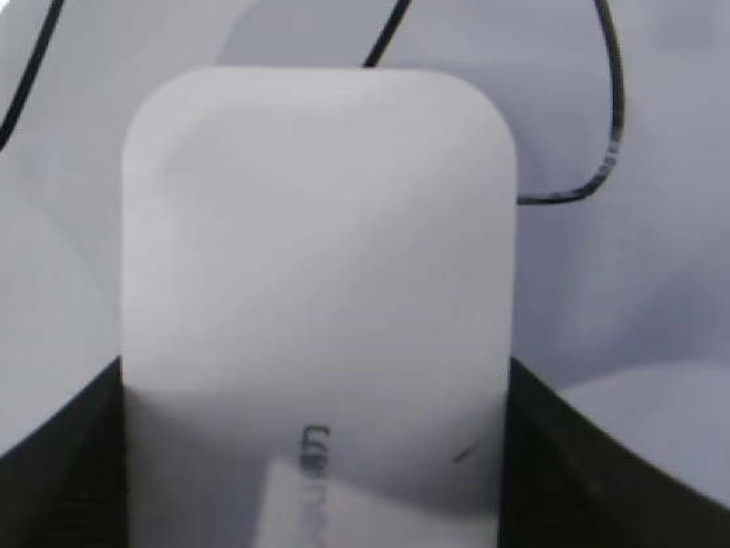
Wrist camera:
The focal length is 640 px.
Can the hand, opened 150 millimetres, get around the eraser?
Yes.
What's the camera depth reading for the eraser? No need to be exact. Don't use digits.
One hundred one millimetres.
